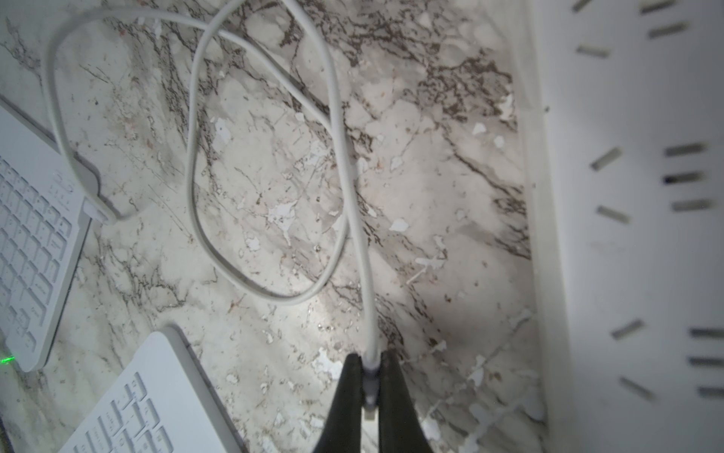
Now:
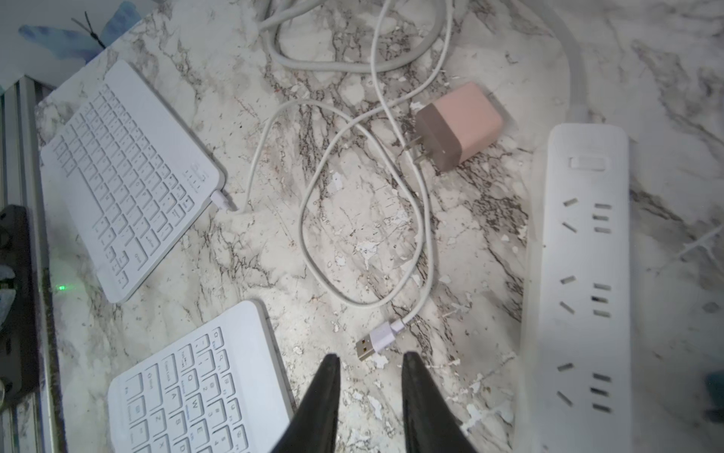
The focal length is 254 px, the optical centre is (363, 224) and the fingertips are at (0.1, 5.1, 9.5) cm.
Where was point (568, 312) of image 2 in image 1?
[615, 221]
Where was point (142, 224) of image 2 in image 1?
[28, 270]
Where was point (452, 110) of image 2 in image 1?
out of view
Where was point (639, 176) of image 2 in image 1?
out of view
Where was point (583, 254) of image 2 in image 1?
[632, 96]
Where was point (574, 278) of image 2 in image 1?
[618, 152]
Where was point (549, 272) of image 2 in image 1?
[564, 157]
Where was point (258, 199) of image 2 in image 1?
[139, 193]
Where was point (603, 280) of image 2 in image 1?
[684, 136]
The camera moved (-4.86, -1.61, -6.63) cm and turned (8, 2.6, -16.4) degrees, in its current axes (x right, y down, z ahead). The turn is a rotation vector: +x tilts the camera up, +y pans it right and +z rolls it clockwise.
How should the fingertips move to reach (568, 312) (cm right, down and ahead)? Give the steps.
Match in image 1: (615, 221)
Lens distortion: small
With the camera's turn undone = (615, 221) rotated by (-8, -2.6, 16.4) degrees = (586, 324)
Disparity in x = 586 - 568 = 18 px
Pixels from centre = 586 - 363 = 223 px
Depth = (focal length * move right - pixels from centre * move ahead) / disparity = (254 * (-4.86) - 223 * (-6.63)) / 18 = (-1234.44 - (-1478.49)) / 18 = 244.05 / 18 = 13.6 cm
Right of the camera: about 11.0 cm
Down from the camera: about 4.4 cm
Offset = (right, down, depth) - fingertips = (11.0, 4.4, 13.6) - (0.1, 5.1, 9.5) = (10.9, -0.7, 4.1) cm
Would the fingertips close on that exact spot? no
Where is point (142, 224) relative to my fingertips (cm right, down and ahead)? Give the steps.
Match in image 1: (28, 270)
Lens distortion: small
With the camera's turn undone = (28, 270) rotated by (-8, -2.6, 16.4) degrees = (-13, 204)
Disparity in x = -13 - 142 = -155 px
Pixels from centre = -13 - 363 = -376 px
Depth = (focal length * move right - pixels from centre * move ahead) / disparity = (254 * (-4.86) - (-376) * (-6.63)) / (-155) = (-1234.44 - 2492.88) / (-155) = -3727.32 / (-155) = 24.0 cm
Right of the camera: about -21.1 cm
Down from the camera: about 0.0 cm
Offset = (right, down, depth) - fingertips = (-21.1, 0.0, 24.0) - (0.1, 5.1, 9.5) = (-21.2, -5.1, 14.5) cm
Would the fingertips close on that exact spot? no
